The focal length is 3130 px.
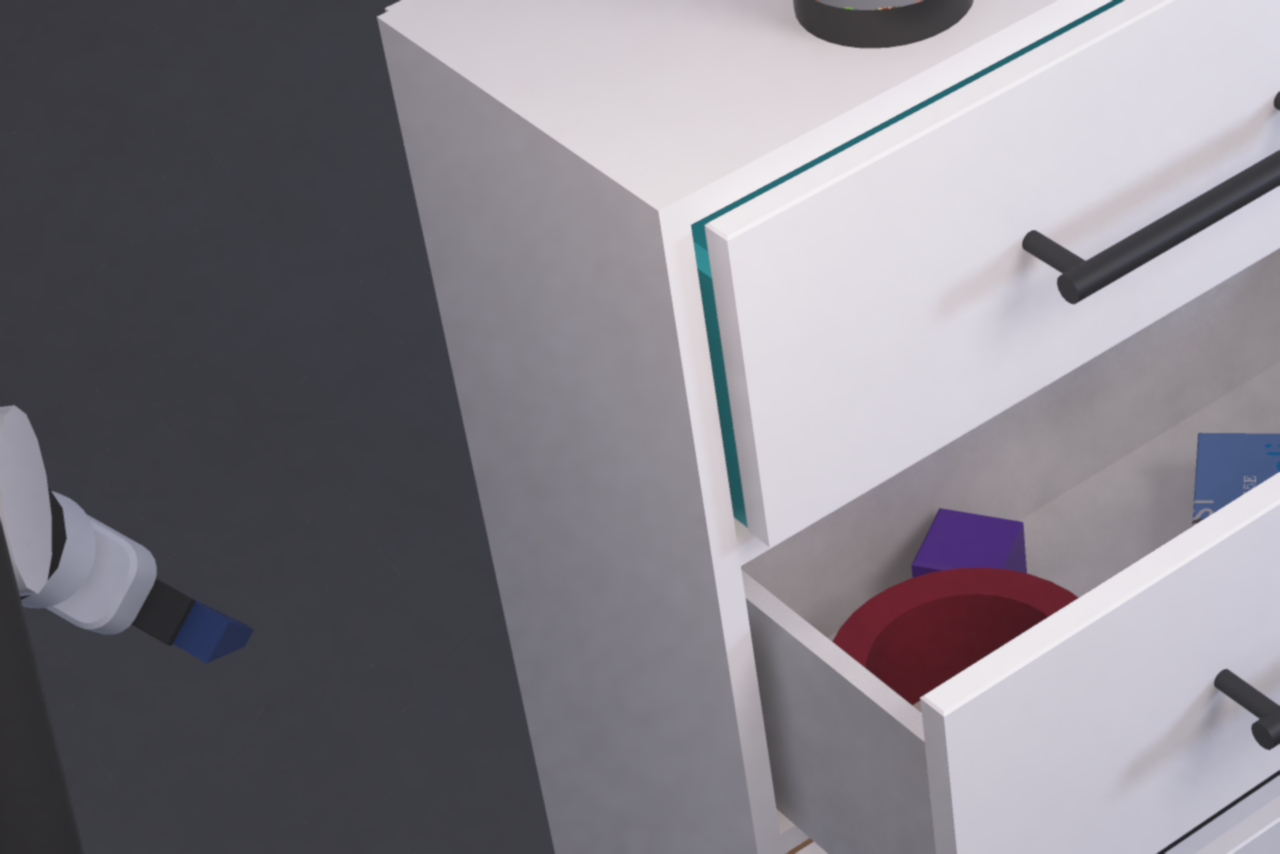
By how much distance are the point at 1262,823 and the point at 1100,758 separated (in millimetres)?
295

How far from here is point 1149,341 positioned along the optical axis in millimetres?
1273

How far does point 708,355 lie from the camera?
102.0 cm

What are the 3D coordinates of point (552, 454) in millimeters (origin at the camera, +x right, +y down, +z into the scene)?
(-32, 10, 1144)

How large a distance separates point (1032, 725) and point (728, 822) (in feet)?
0.540

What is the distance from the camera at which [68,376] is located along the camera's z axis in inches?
77.06

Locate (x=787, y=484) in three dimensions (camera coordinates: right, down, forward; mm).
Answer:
(50, 19, 1055)

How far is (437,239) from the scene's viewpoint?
3.739 ft

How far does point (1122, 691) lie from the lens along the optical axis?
106.8 centimetres

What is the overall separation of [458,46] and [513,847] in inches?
24.68

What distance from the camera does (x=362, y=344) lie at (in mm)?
1943

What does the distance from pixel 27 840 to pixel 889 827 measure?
303 millimetres

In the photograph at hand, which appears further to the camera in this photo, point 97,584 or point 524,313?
point 97,584

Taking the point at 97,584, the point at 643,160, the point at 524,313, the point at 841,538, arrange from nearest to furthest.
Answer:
the point at 643,160
the point at 524,313
the point at 841,538
the point at 97,584

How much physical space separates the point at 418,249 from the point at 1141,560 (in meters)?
1.020

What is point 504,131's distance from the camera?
3.431ft

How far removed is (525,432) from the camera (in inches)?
45.50

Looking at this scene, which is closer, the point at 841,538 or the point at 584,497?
the point at 584,497

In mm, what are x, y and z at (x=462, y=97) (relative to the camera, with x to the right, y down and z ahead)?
(-60, -112, 1062)

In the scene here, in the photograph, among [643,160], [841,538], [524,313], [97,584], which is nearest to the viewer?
[643,160]

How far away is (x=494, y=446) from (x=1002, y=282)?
0.725 ft

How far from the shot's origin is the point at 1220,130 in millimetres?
1106
